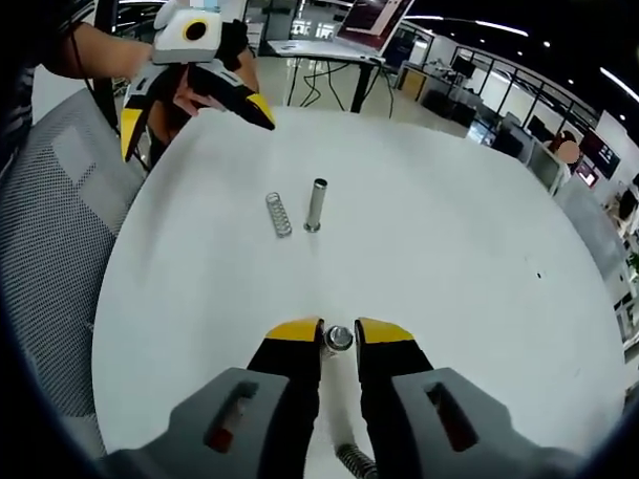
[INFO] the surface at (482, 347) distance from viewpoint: 162 millimetres
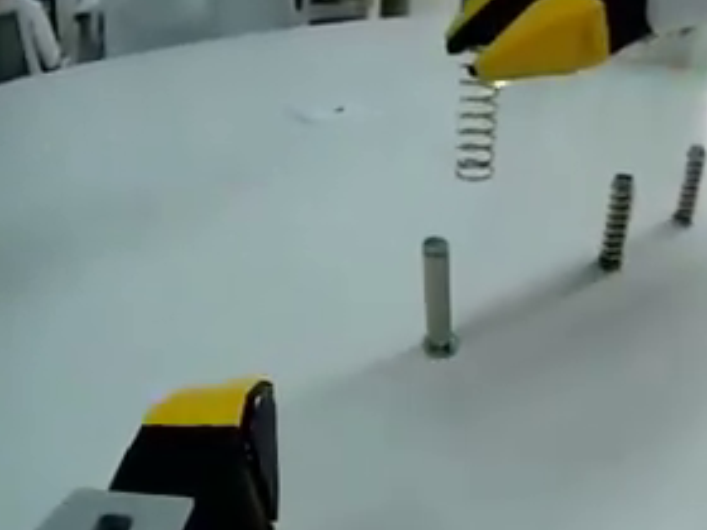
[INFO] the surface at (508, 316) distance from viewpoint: 265 millimetres
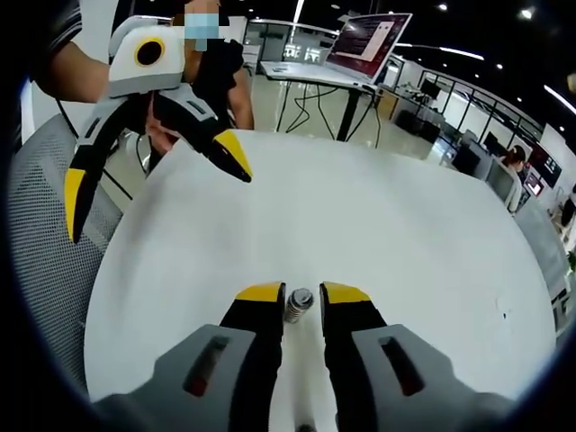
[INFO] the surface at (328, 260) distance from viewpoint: 199 millimetres
